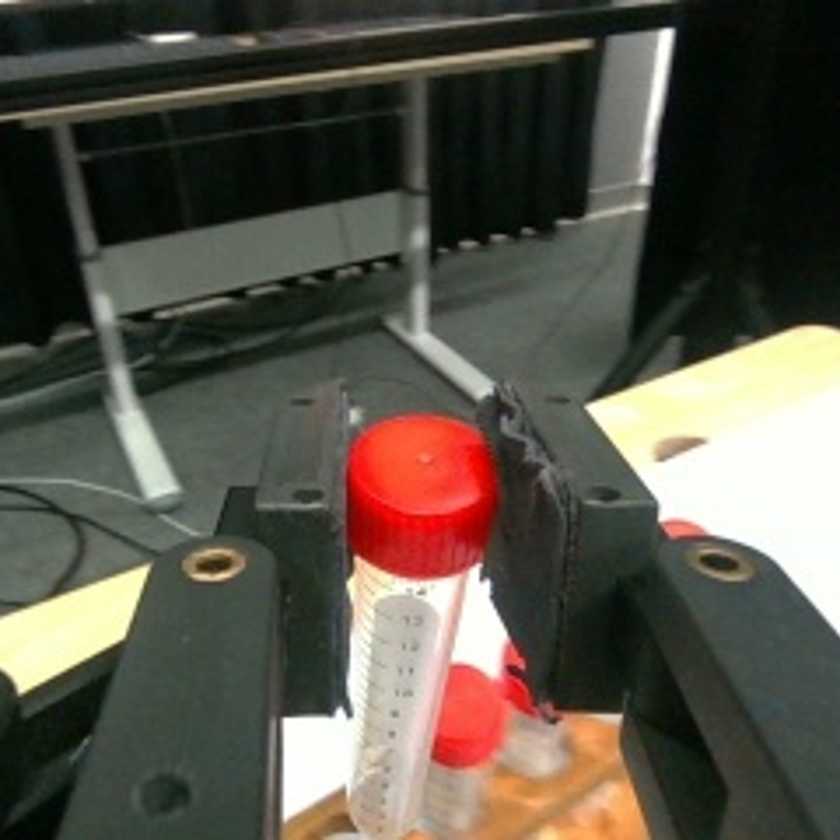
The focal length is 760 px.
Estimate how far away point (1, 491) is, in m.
1.525
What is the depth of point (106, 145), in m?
1.766
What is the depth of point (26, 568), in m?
1.324
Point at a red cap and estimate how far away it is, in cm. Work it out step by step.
Location: (418, 474)
Edges: (421, 418), (421, 575)
Size in the image = 575 − 418 = 157 px
Real size ≈ 2.1 cm
Distance = focal length × real size ÷ size in the image = 760 × 2.1 ÷ 157 = 10.2 cm
